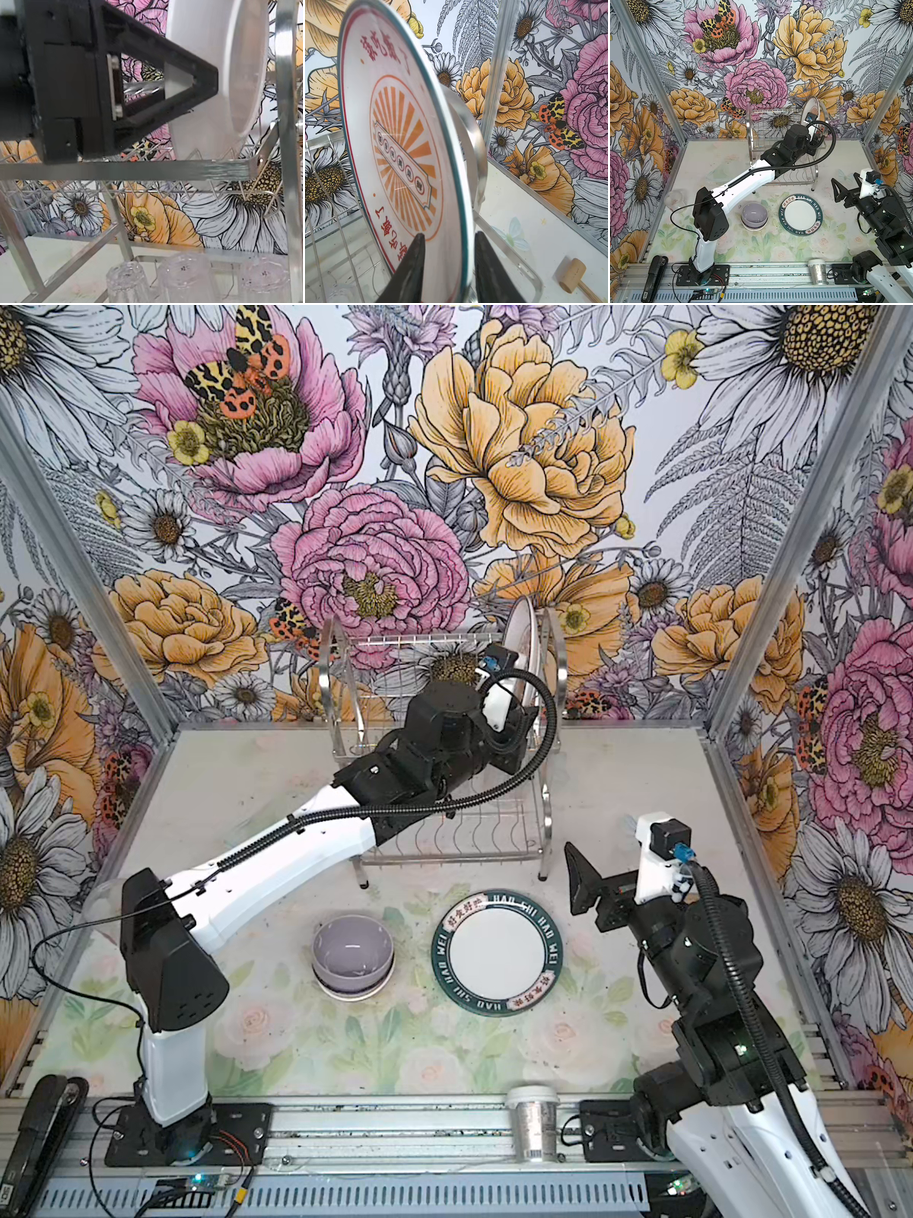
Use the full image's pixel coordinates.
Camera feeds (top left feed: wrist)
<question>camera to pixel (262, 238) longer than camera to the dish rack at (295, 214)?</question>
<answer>yes</answer>
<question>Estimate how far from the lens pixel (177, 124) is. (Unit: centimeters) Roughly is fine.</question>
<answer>24</answer>
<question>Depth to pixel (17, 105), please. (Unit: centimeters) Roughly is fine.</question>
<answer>19</answer>
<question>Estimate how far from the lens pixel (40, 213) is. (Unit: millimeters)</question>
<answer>1018</answer>
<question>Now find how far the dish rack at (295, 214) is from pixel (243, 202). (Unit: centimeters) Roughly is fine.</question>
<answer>44</answer>
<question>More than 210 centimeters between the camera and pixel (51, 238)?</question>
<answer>no</answer>
